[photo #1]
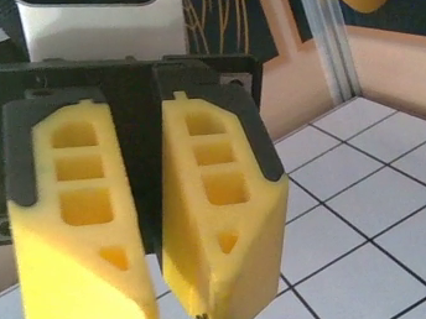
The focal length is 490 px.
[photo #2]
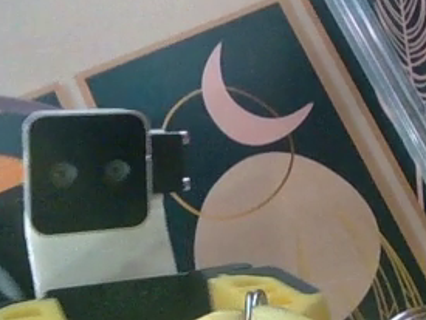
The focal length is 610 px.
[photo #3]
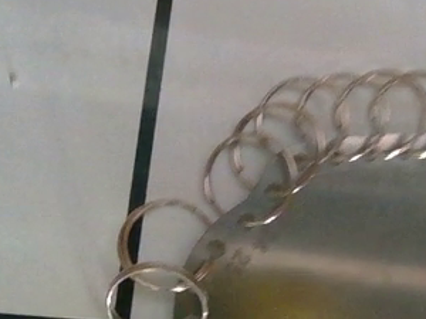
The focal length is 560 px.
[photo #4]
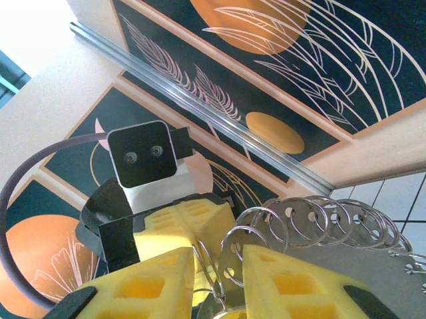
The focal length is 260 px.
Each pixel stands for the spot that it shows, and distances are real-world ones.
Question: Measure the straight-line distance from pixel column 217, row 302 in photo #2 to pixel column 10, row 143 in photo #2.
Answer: 67.6 cm

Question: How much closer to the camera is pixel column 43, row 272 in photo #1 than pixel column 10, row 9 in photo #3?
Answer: 4.4 cm

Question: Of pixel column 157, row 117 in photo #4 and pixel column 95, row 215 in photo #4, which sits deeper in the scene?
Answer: Pixel column 157, row 117 in photo #4

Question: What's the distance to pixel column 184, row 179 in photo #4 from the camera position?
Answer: 19.9 cm

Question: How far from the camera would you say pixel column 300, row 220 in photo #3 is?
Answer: 13.9 cm

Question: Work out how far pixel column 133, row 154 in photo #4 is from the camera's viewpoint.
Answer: 18.4 cm

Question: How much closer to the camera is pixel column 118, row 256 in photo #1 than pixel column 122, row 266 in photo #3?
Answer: 3.9 cm

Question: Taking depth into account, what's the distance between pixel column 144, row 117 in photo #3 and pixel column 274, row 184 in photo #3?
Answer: 3.7 cm

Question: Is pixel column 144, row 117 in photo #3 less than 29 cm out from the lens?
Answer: Yep

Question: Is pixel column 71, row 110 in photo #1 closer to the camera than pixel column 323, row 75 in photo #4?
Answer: Yep

